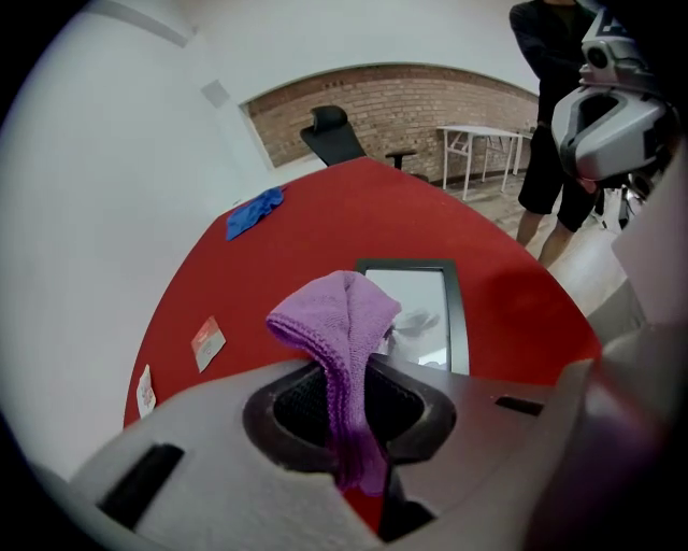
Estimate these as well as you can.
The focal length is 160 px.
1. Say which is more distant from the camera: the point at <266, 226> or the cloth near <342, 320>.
The point at <266, 226>
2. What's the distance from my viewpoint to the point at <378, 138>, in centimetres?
~142.3 centimetres
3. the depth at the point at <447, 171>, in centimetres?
~172.4 centimetres
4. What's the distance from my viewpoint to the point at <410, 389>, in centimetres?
~5.9 centimetres
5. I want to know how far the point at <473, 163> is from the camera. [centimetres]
~165.5 centimetres
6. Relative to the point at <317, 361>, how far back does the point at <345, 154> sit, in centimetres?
~97.7 centimetres
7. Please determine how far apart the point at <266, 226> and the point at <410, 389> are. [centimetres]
~44.5 centimetres
